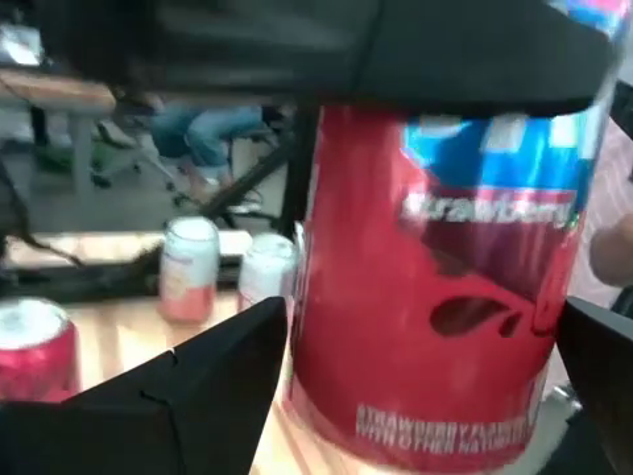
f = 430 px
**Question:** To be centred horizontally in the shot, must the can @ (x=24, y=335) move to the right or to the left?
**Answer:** right

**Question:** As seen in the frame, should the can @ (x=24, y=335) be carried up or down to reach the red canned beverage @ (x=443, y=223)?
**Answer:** up

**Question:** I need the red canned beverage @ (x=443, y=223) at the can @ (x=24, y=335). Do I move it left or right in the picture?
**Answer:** left

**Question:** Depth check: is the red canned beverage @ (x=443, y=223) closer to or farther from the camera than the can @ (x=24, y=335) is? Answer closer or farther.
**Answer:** closer

